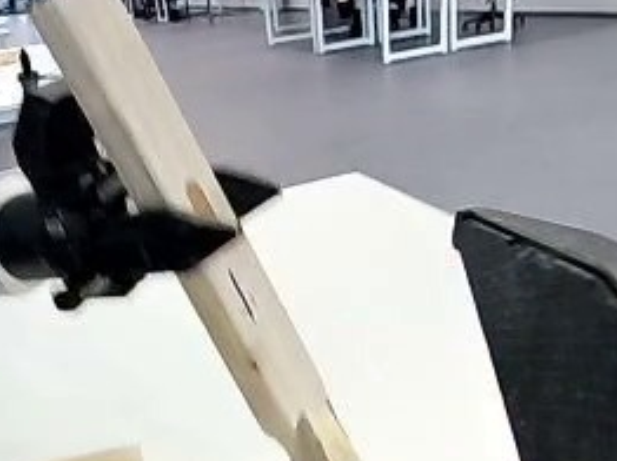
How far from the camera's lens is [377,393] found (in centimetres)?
53.7

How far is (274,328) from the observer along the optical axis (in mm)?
316

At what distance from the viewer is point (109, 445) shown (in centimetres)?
49.4

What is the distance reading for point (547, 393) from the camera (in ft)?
0.273

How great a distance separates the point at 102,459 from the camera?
460 millimetres

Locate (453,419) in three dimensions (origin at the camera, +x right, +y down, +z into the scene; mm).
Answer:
(91, 123, 504)

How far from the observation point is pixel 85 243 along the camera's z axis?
0.977 ft

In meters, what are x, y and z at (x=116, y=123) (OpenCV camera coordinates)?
(-0.076, -0.043, 0.275)

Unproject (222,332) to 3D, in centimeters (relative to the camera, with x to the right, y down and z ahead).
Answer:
(-3.6, 4.3, 30.2)

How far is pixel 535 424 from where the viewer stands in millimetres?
85

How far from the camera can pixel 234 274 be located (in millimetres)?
306

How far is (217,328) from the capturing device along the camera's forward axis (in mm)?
301
